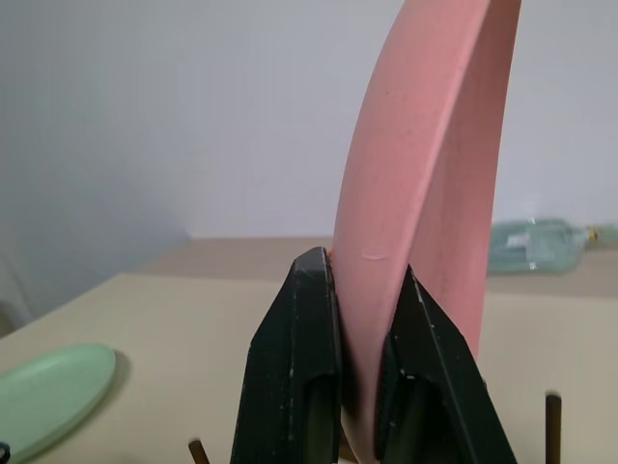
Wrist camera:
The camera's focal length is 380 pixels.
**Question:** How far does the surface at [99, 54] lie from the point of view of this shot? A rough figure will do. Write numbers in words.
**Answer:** thirty-two inches

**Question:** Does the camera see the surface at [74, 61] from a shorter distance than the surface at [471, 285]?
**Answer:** no

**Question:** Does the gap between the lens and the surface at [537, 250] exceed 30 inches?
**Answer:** no

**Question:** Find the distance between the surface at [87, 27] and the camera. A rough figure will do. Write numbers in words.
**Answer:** thirty-one inches

